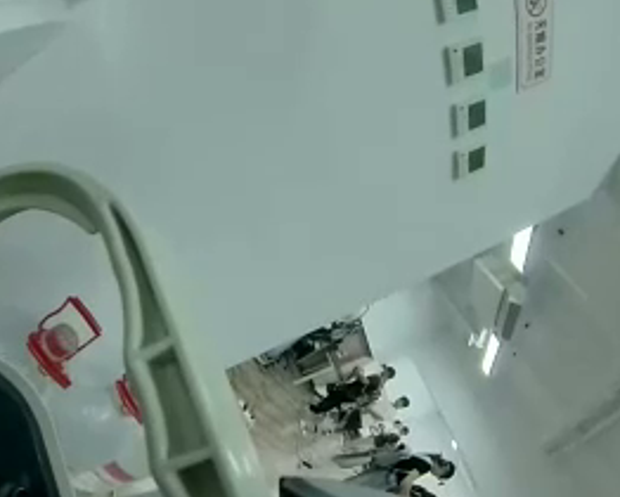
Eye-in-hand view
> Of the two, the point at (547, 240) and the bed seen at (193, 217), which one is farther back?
bed not found
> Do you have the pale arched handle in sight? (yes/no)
yes
